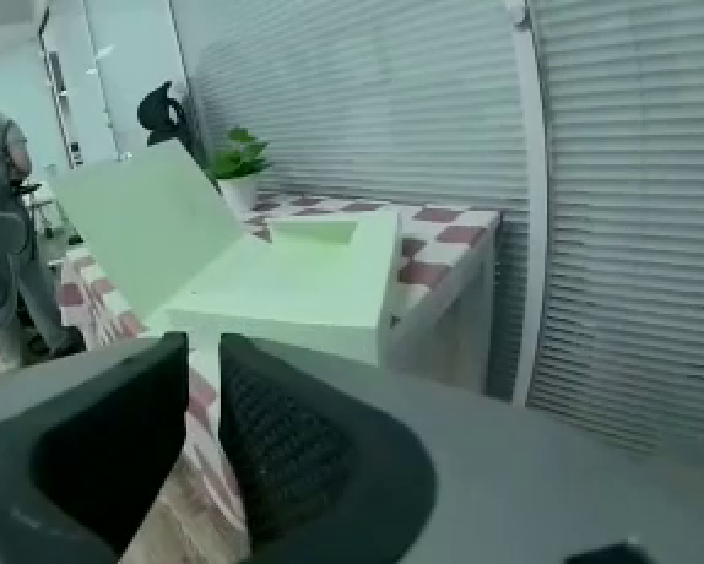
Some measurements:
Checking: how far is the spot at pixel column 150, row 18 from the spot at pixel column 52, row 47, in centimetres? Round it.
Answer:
250 centimetres
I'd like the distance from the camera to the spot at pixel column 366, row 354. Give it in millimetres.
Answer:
376 millimetres
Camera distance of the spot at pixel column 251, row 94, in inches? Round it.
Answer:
38 inches
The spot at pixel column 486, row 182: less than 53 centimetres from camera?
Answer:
no
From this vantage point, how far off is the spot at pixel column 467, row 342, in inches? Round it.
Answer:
32 inches
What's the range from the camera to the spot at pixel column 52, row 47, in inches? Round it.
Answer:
86 inches
